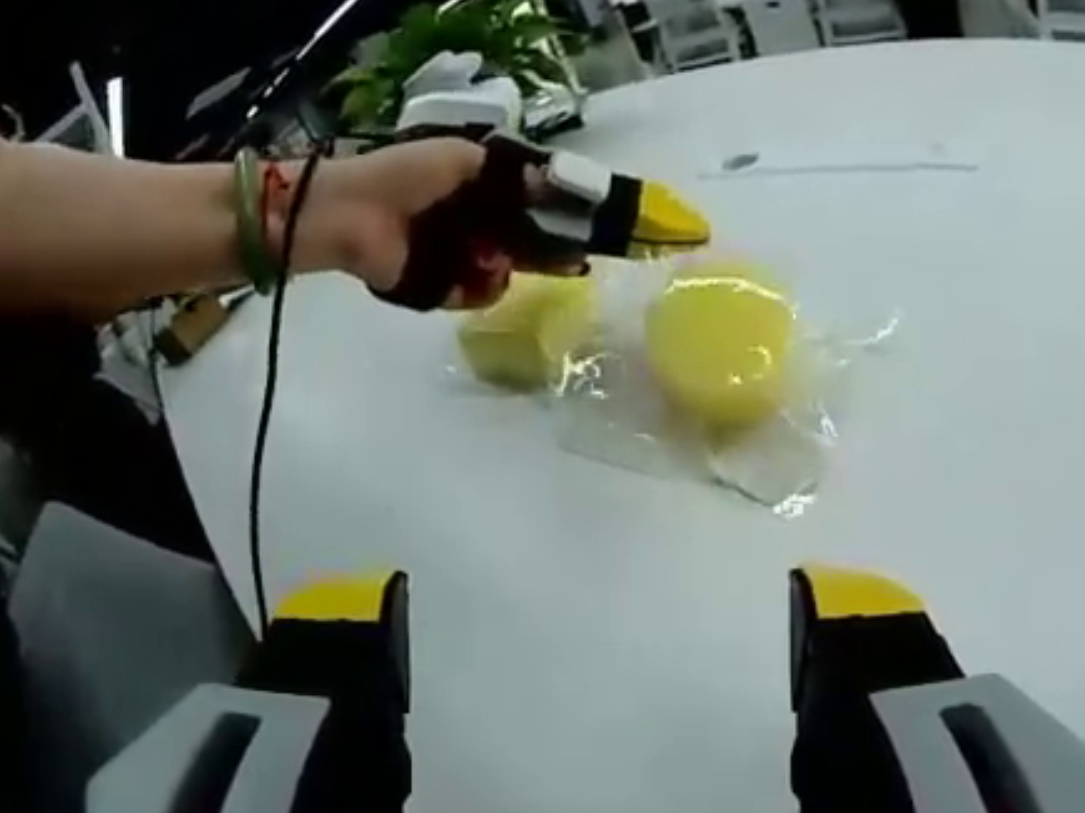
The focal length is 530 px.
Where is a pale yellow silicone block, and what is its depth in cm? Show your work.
Location: (719, 330)
Edges: (720, 263), (720, 427)
Size in pixels = 427 - 263 = 164 px
Physical size ≈ 8.8 cm
Distance = focal length * physical size / size in pixels = 530 * 8.8 / 164 = 28.4 cm
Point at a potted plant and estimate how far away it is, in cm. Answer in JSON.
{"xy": [502, 23], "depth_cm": 69.9}
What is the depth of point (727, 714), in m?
0.15
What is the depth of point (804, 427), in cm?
24.4
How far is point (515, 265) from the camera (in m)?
0.29
